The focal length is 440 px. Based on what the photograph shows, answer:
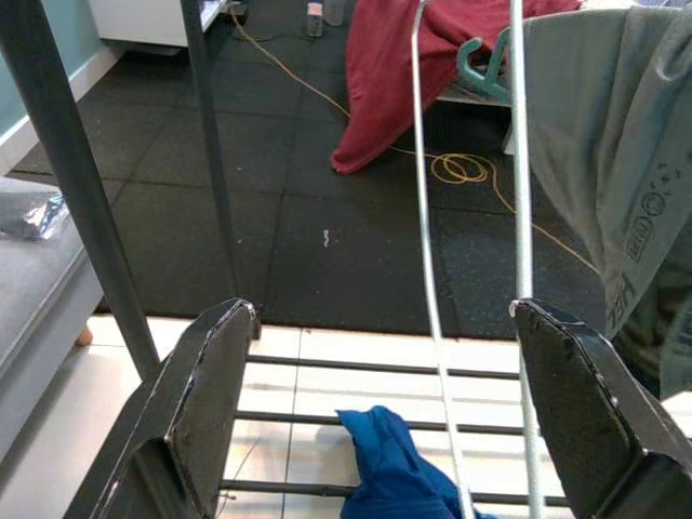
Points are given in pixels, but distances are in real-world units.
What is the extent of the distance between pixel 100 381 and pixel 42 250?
0.351 meters

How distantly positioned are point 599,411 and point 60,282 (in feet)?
2.443

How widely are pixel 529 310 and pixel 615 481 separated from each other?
4.3 cm

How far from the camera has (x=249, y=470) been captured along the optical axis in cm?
78.9

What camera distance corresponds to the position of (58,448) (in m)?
0.782

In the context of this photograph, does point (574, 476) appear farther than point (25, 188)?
No

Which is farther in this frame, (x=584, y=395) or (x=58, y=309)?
(x=58, y=309)

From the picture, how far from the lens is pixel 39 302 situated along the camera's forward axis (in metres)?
0.613

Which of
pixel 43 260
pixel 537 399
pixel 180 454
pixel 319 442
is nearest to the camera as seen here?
pixel 180 454

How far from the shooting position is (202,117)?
0.535 meters

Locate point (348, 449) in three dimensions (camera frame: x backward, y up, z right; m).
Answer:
(-0.835, -0.358, -0.002)

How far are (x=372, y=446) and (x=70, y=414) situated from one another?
575mm

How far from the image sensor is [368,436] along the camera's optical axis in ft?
2.305

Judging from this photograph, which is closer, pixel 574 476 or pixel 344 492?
pixel 574 476

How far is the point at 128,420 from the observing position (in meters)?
0.070

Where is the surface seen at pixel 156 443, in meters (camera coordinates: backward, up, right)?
(-0.065, -0.027, -0.029)

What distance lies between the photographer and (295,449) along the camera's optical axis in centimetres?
82.3

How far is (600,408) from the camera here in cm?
7.4

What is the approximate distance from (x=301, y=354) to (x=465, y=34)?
0.898m

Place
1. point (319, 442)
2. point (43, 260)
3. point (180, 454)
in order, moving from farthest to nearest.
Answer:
point (319, 442)
point (43, 260)
point (180, 454)

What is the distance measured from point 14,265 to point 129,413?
0.694m

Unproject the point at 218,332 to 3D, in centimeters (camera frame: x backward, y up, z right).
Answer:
(-9.0, -1.5, -2.7)

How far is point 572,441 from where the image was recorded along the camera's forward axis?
0.082 m
